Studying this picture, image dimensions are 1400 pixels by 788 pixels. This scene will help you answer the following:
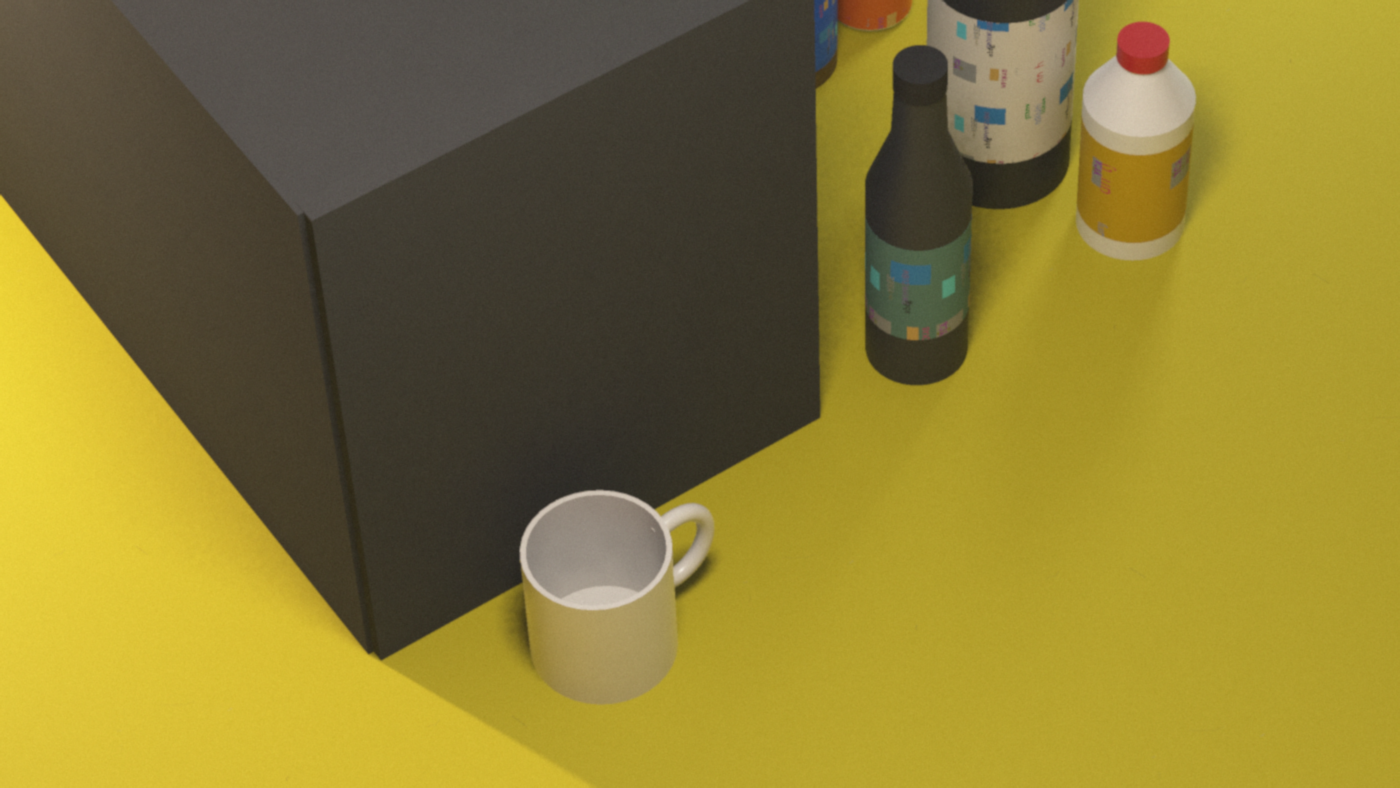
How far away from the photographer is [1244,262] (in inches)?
91.84

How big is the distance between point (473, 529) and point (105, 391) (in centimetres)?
28.6

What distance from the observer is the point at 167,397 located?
7.484 ft

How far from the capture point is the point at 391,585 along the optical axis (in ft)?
6.963

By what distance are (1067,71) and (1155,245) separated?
0.117 metres

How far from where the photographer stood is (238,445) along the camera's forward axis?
2.194 metres

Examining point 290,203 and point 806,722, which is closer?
point 290,203

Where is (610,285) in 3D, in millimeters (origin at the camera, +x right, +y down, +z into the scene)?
(-47, -57, 2066)

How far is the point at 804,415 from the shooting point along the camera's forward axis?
2.254 metres

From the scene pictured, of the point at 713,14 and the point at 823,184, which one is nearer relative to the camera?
the point at 713,14

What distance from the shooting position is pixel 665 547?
211.2 centimetres

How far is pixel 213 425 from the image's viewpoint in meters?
2.221

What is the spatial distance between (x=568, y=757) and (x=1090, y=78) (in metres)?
0.510

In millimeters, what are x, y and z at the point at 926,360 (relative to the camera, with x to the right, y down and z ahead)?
(130, -19, 2262)

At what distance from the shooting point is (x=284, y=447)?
211.3cm

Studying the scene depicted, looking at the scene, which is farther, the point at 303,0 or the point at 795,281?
the point at 795,281

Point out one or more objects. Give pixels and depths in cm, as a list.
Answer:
- mug [606,592]: 218.2 cm

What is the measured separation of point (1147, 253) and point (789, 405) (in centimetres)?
25.2
